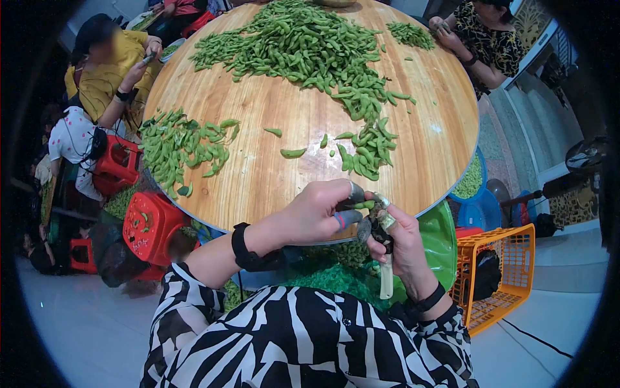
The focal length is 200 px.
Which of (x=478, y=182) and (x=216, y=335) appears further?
(x=478, y=182)

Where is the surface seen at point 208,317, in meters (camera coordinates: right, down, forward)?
(-0.149, 0.167, 0.223)

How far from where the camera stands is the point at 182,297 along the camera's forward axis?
0.677ft

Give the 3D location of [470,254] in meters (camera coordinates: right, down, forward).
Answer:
(0.440, 0.144, 0.406)

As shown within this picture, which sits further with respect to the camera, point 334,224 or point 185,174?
point 185,174

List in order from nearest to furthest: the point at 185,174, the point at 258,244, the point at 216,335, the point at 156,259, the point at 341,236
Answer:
the point at 216,335 → the point at 258,244 → the point at 341,236 → the point at 185,174 → the point at 156,259

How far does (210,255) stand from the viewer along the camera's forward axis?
0.805ft

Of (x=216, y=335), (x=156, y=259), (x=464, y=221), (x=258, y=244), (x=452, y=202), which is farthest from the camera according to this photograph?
(x=452, y=202)

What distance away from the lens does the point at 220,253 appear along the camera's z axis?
0.250 meters

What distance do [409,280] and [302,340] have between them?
191 mm

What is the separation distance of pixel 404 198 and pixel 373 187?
0.228ft

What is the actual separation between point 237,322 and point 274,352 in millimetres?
67

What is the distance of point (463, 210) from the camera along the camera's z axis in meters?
0.888

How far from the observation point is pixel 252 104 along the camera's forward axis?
41.0 cm

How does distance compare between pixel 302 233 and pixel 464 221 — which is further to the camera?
pixel 464 221

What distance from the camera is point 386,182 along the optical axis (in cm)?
37.1

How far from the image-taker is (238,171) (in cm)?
38.2

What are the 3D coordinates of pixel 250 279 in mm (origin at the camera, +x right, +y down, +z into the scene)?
(-140, 174, 412)

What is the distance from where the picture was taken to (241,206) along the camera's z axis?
1.210ft

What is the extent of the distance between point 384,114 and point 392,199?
19.7 centimetres

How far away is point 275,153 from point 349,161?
14.9cm

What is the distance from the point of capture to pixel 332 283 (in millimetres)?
336

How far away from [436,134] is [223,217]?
1.683 ft
